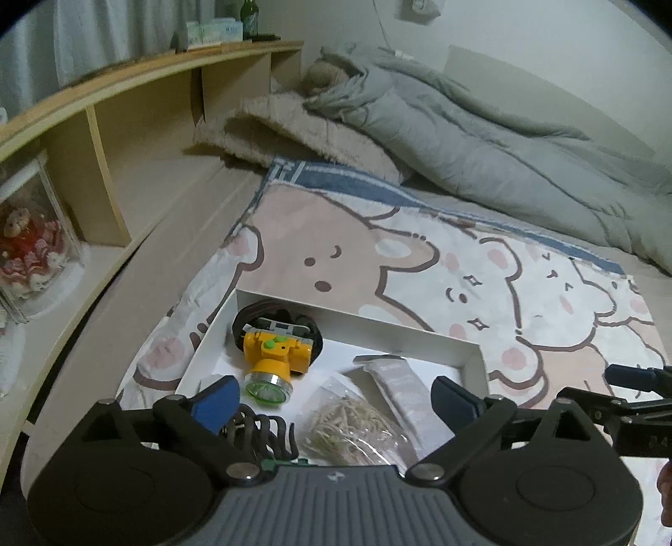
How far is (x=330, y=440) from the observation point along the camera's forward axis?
0.892ft

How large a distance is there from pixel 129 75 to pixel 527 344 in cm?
73.7

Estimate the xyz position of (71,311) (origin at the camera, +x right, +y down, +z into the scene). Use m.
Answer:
(-0.384, 0.007, 0.335)

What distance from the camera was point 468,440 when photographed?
0.230 feet

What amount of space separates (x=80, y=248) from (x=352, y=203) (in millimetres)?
518

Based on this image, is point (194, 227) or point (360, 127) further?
point (360, 127)

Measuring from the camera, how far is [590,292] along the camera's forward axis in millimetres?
524

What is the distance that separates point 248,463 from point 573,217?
3.176ft

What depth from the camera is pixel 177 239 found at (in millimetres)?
485

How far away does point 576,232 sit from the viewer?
68.5cm

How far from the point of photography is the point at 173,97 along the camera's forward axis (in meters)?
0.681

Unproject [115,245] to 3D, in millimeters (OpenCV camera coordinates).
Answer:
(-372, -102, 427)

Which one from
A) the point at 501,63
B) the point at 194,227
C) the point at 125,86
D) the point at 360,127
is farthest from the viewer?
the point at 501,63

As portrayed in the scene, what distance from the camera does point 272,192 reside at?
1.838ft

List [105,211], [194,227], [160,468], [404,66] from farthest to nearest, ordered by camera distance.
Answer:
[404,66] → [194,227] → [105,211] → [160,468]

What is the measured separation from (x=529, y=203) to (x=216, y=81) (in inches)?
40.19

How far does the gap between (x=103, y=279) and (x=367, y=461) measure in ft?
1.462

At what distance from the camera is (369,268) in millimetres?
501

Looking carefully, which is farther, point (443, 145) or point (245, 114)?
point (443, 145)

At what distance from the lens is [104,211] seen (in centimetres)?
37.7

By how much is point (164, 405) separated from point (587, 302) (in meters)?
0.722

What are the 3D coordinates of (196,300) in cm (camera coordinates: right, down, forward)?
(-17.6, -0.8, 37.1)

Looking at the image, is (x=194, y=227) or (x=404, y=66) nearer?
(x=194, y=227)
